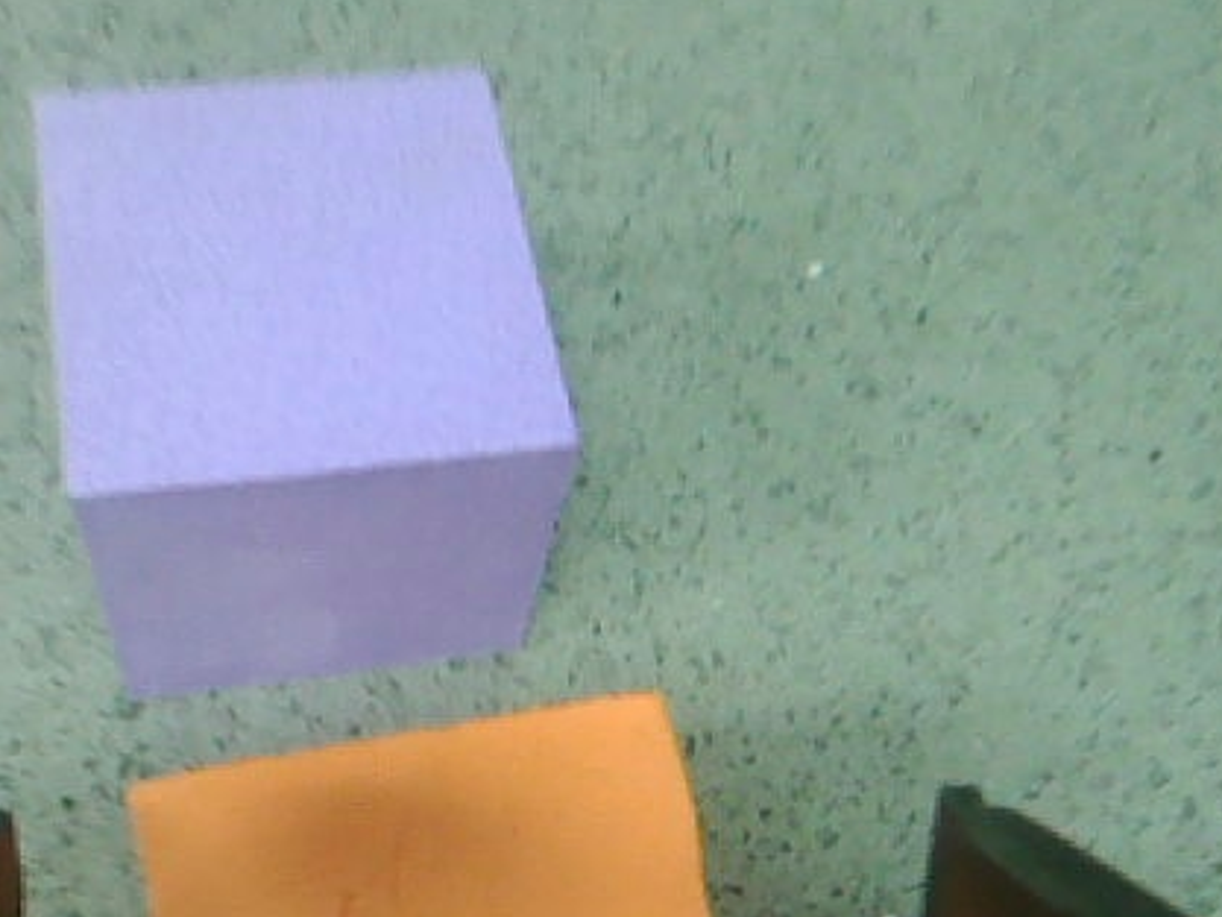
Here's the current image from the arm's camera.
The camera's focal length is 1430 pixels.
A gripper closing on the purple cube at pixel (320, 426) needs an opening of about 6.0 centimetres.
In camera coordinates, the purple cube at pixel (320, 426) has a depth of 17.1 centimetres.
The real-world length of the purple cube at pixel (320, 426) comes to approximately 8.5 centimetres.
